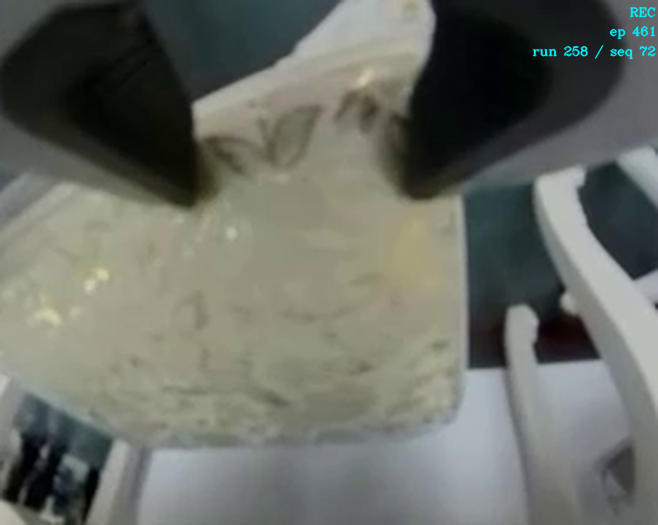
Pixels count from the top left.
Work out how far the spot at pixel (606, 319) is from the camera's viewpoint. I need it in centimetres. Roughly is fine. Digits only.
29
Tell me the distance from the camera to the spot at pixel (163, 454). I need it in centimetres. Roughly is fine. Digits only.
75
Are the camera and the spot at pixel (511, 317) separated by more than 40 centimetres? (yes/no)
Yes
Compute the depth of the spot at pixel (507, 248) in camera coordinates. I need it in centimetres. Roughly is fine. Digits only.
64
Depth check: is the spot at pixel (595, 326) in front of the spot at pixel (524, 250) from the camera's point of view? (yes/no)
Yes
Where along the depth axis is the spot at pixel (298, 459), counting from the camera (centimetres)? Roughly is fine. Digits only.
67
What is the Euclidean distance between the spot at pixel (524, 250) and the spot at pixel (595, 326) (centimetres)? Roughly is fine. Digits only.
35
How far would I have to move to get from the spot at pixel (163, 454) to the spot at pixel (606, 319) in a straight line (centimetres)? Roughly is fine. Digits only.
92
